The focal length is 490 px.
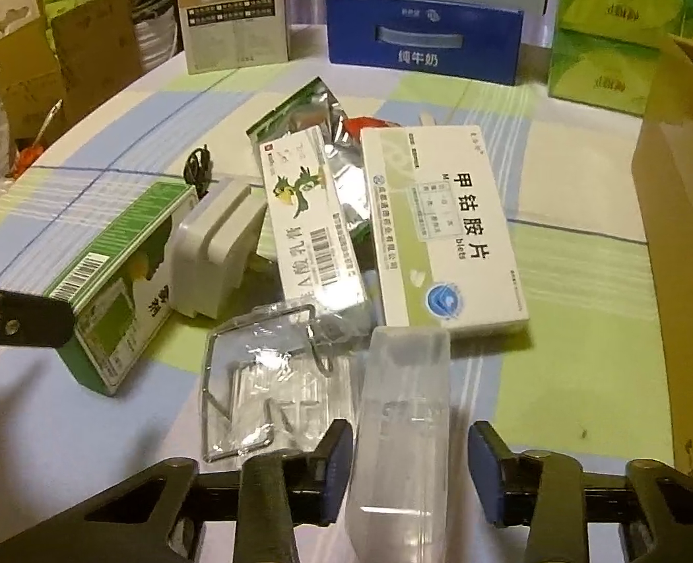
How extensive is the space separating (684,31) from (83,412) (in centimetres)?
59.5

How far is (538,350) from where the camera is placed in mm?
244

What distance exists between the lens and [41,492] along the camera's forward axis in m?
0.196

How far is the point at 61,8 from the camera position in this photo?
1.143m

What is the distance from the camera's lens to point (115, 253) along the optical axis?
9.19 inches

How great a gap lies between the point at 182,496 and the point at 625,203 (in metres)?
0.373

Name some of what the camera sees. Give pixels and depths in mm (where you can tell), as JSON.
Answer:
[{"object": "clear plastic case", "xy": [404, 439]}, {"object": "white medicine box", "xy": [445, 240], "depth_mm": 247}]

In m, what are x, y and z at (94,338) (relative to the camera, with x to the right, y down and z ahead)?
(-0.124, 0.026, 0.218)

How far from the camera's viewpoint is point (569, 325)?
255mm

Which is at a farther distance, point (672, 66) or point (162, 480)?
point (672, 66)

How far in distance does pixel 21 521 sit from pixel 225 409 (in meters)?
0.126

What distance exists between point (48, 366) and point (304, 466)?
0.765ft

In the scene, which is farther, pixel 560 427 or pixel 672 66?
pixel 672 66

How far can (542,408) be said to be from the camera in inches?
8.56

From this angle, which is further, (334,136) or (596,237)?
(334,136)

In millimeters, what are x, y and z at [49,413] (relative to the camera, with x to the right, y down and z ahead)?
(-166, 68, 231)

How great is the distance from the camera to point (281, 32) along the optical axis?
0.561 meters

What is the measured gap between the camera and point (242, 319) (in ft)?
0.744
